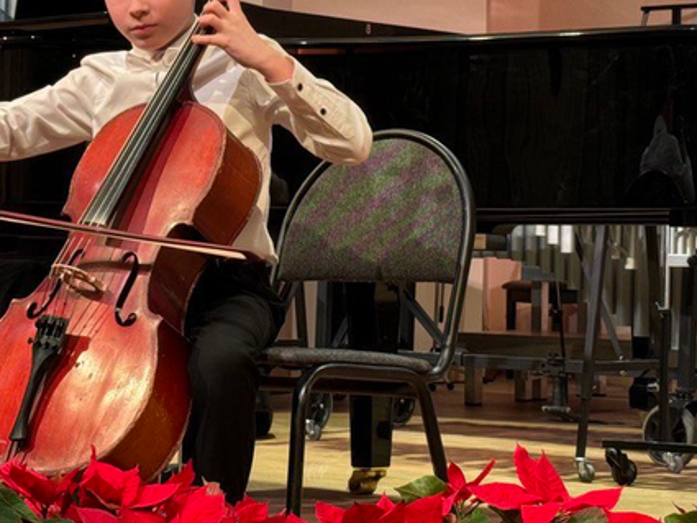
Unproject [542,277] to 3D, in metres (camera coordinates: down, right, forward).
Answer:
(0.07, 0.82, 7.35)

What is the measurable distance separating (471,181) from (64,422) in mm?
1462

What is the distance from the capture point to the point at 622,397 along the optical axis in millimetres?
7695

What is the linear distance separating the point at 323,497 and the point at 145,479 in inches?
73.2

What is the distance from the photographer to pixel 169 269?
2.18 meters

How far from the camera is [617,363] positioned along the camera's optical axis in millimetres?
5871

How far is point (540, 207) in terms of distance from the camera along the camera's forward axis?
3292 millimetres

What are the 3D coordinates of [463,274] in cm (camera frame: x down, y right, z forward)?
(2, 18, 277)

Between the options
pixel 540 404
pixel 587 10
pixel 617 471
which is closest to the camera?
pixel 617 471

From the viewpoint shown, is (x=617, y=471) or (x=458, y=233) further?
(x=617, y=471)

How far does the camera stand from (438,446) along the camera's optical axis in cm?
271

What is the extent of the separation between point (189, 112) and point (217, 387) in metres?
0.37

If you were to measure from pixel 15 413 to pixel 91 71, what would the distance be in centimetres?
58

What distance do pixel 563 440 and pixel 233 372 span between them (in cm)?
355

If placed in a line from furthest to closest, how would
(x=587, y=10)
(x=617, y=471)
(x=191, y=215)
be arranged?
(x=587, y=10)
(x=617, y=471)
(x=191, y=215)

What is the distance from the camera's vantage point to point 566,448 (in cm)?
545

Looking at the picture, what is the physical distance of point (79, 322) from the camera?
2139mm

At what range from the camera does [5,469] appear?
4.32 ft

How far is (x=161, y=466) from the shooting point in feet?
6.84

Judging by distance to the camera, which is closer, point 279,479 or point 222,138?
point 222,138

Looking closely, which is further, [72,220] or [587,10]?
[587,10]

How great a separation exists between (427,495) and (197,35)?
37.7 inches

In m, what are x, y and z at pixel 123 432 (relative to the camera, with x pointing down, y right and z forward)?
(0.20, -0.26, 2.04)
